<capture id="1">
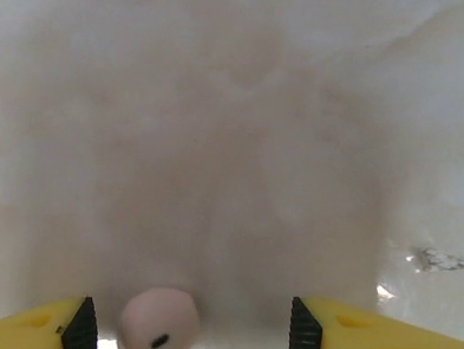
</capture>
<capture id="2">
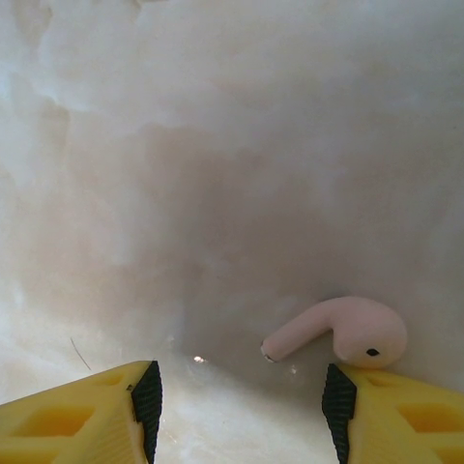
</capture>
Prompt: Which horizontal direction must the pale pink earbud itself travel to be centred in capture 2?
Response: Left

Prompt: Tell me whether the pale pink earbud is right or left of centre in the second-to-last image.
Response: Left

